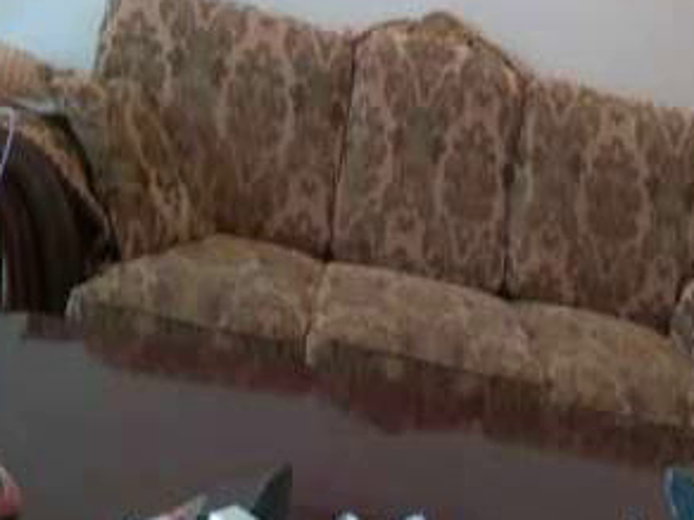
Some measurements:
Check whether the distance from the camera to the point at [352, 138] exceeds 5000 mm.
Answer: No
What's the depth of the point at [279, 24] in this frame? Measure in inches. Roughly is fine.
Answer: 93 in
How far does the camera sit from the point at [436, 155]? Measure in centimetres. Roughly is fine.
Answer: 234 cm
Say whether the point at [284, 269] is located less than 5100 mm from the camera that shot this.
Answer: Yes
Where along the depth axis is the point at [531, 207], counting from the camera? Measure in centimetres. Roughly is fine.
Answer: 233 cm
